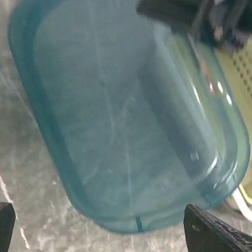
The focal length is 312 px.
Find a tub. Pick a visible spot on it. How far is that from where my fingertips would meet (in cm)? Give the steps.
Where the fingertips would meet: pixel (112, 212), depth ≈ 14.9 cm
Tub: pixel (127, 108), depth ≈ 53.8 cm
Forward = object depth - fingertip depth = 53.8 - 14.9 = 38.9 cm
Right of the fingertips ≈ 2.8 cm
Down from the fingertips ≈ -13.0 cm
Total distance = sqrt(forward^2 + right^2 + down^2) = sqrt(38.9^2 + 2.8^2 + (-13.0)^2) = 41.1 cm
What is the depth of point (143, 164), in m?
0.53
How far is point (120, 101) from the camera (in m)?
0.54
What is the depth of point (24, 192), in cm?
44.4
